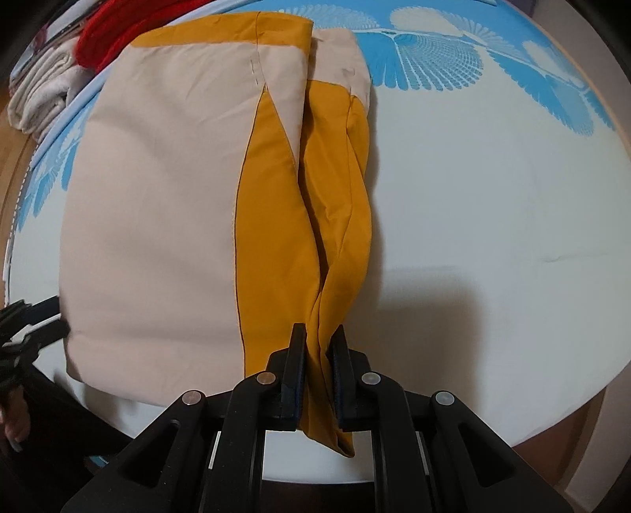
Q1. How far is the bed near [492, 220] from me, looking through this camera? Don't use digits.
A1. Thirteen centimetres.

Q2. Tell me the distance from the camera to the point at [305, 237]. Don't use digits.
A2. Twelve centimetres.

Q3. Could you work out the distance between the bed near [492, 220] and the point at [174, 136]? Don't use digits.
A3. Twenty-five centimetres.

